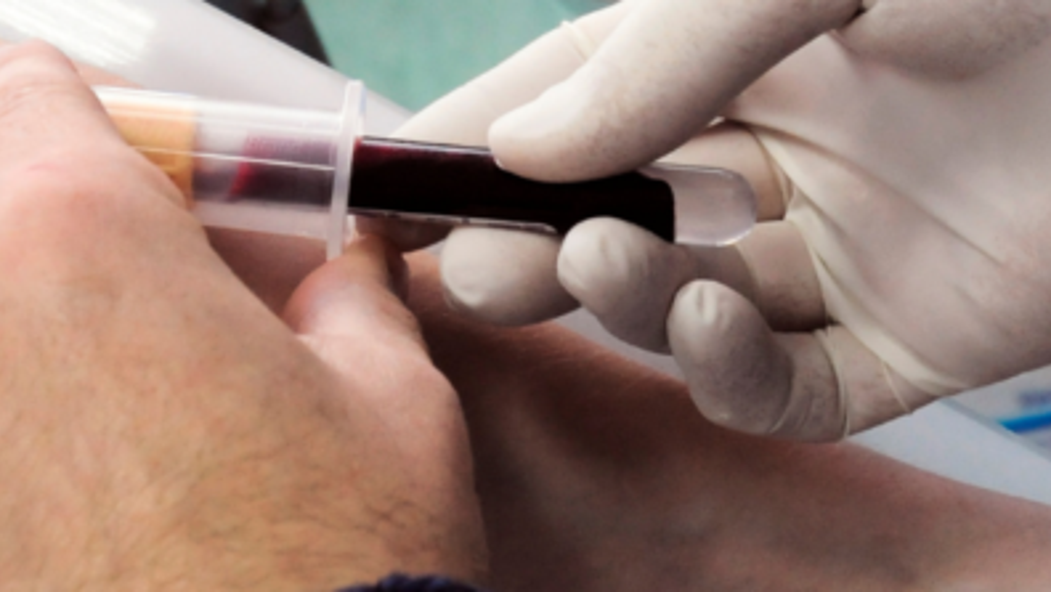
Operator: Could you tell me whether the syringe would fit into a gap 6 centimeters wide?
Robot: Yes.
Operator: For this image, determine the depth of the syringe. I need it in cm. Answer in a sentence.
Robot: The syringe appears at a camera distance of 32 centimeters.
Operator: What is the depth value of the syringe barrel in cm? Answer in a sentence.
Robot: The camera is separated from the syringe barrel by 32 centimeters.
